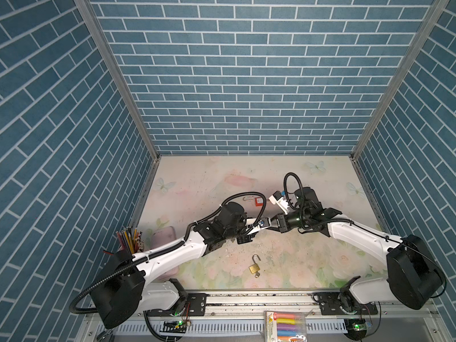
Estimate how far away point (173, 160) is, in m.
1.226
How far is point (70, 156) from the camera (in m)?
0.658
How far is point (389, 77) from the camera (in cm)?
92.5
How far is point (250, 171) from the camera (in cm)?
116.7
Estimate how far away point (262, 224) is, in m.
0.675
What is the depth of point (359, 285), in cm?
61.2
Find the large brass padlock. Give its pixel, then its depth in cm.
(254, 268), 83.9 cm
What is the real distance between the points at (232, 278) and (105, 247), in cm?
51.7
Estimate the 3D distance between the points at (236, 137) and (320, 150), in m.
0.509
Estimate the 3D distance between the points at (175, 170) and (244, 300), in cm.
73.8
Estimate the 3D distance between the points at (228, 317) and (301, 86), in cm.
97.2
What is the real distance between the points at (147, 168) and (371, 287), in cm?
115.3
